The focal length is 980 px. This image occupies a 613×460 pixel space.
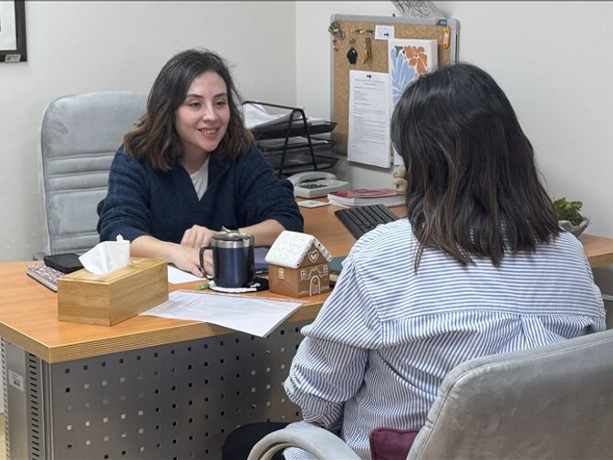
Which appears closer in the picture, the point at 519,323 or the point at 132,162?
the point at 519,323

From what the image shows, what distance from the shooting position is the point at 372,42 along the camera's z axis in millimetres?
3418

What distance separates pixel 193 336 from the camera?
1.95 metres

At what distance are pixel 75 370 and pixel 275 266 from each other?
1.59ft

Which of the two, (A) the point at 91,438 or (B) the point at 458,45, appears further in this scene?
(B) the point at 458,45

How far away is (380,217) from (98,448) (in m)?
1.21

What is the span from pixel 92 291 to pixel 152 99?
2.85 feet

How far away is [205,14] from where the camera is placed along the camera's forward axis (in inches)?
141

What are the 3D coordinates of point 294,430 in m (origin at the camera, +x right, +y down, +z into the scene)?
(-0.02, 0.33, 1.61)

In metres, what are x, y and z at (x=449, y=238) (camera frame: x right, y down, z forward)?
(0.23, 0.01, 1.57)

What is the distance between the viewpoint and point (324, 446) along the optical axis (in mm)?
1544

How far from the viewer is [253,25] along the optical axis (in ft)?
12.2

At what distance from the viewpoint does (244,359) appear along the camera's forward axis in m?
2.27

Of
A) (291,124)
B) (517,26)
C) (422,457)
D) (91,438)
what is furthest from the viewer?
(291,124)

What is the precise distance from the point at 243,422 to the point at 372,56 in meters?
1.59

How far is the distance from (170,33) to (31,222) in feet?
2.72

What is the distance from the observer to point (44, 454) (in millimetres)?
2027

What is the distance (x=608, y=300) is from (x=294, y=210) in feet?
2.90

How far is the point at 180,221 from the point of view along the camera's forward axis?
2.68m

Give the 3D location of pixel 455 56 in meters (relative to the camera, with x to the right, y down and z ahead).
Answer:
(0.48, -0.55, 3.13)

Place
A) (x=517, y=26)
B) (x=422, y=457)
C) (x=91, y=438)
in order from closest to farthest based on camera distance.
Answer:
1. (x=422, y=457)
2. (x=91, y=438)
3. (x=517, y=26)

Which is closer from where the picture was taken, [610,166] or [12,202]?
[610,166]

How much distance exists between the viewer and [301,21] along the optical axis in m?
3.79
